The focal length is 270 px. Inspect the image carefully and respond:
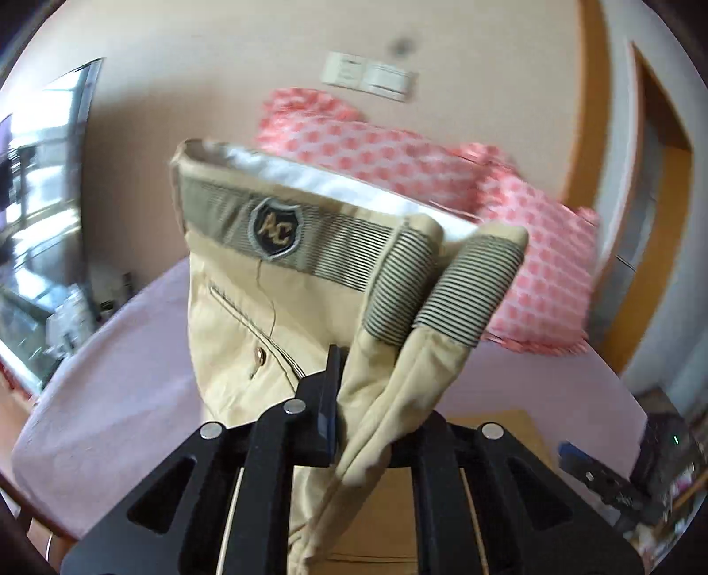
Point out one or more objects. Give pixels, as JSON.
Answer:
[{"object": "television", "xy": [40, 220]}, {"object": "tan pants", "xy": [238, 336]}]

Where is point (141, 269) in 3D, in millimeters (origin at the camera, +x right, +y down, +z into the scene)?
(-596, -57, 594)

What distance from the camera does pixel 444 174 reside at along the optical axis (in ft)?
1.57

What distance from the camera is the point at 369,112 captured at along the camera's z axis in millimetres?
484

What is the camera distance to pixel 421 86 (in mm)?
458

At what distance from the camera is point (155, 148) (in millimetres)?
464

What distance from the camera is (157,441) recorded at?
0.18 metres

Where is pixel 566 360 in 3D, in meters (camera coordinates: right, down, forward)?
(0.530, 0.176, 0.505)

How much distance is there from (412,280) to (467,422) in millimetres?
293

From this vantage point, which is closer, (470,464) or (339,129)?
(470,464)

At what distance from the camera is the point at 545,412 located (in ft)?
1.10

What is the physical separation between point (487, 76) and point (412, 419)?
0.72 m

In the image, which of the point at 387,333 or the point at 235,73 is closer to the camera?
the point at 387,333

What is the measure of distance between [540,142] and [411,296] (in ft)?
2.45

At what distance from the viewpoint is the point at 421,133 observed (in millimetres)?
507

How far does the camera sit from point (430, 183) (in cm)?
47.7

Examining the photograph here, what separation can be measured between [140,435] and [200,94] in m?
0.65

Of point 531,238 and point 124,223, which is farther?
point 124,223
